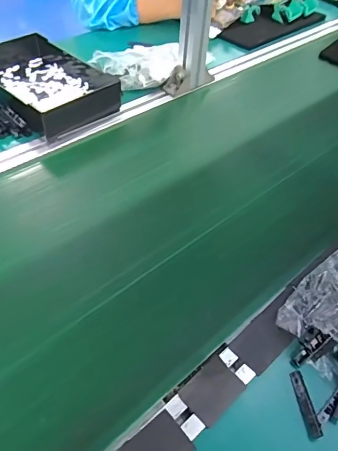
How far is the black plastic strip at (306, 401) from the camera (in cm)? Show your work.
Opposite edges: (295, 370), (317, 439)
Physical size ≈ 7.2 cm
Apparent size = √((317 - 295)² + (439 - 370)²) = 72 px
Focal length ≈ 410 px
Depth = focal length × physical size / apparent size = 410 × 7.2 / 72 = 41.0 cm
